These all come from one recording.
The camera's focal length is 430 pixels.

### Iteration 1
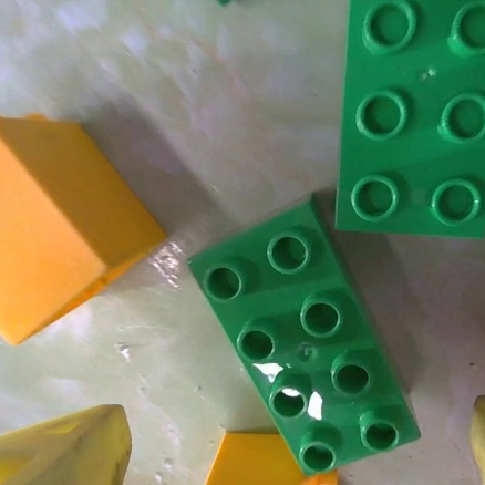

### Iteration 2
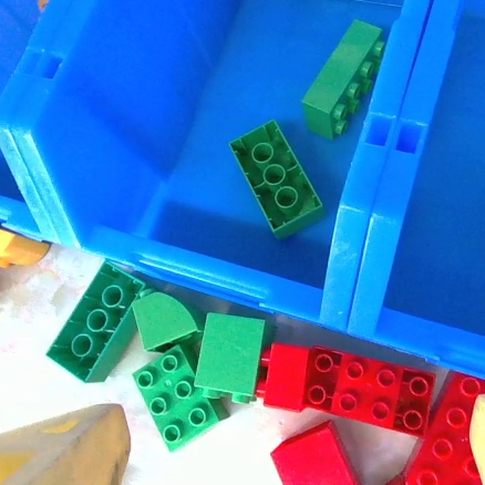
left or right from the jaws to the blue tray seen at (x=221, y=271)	Left.
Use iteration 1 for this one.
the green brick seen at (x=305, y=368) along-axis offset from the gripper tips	1.1cm.
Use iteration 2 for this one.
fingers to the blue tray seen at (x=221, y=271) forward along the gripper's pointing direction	11.6cm.
